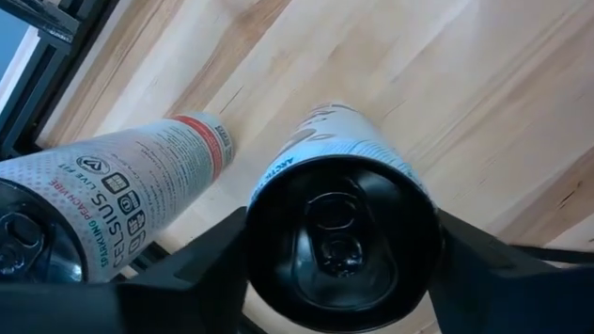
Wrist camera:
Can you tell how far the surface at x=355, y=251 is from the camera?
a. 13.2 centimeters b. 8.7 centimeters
b
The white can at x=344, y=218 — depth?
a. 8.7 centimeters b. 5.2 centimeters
a
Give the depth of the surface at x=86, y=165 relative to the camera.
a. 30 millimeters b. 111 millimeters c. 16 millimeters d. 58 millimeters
b
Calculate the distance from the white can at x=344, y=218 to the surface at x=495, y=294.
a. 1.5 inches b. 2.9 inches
a
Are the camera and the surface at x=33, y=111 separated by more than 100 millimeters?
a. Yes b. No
a
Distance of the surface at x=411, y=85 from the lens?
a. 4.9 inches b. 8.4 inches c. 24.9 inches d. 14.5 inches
b
